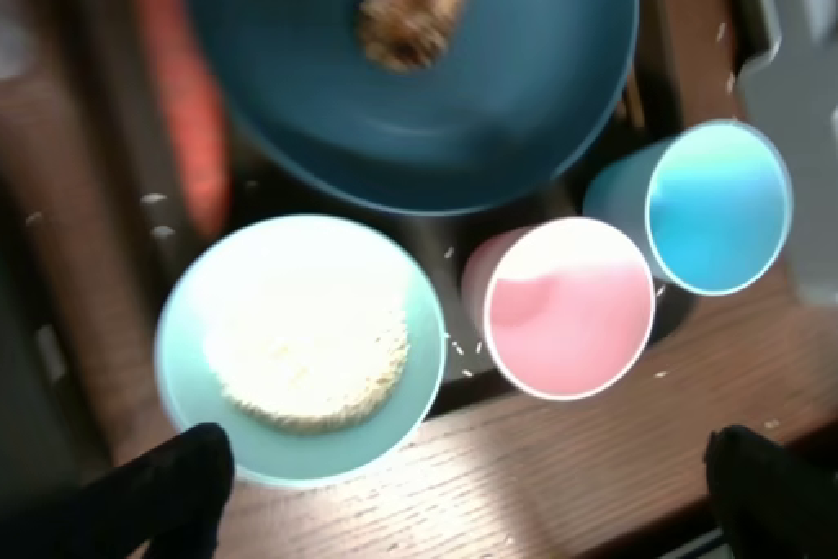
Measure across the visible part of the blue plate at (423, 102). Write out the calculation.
Real span ~ 17.7 cm
Opposite edges: (224, 93), (619, 93)
Span in the image = 619 - 224 = 395 px
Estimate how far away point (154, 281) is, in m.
0.250
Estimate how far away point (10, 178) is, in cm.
23.2
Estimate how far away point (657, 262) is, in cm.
23.2
